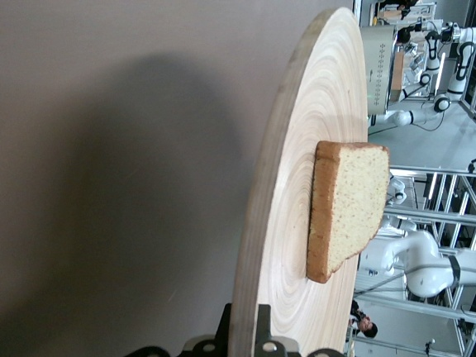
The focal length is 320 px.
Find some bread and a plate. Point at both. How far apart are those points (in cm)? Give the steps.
Bread: pixel (343, 207), depth ≈ 22.4 cm
Plate: pixel (281, 248), depth ≈ 18.3 cm
Offset in the image plane ≈ 5.1 cm
Depth offset = 22.4 − 18.3 = 4.1 cm
Distance = √(offset in the image plane² + depth offset²) = √(5.1² + 4.1²) = 6.5 cm
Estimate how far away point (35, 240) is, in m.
0.154
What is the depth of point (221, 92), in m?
0.321
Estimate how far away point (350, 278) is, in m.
0.341
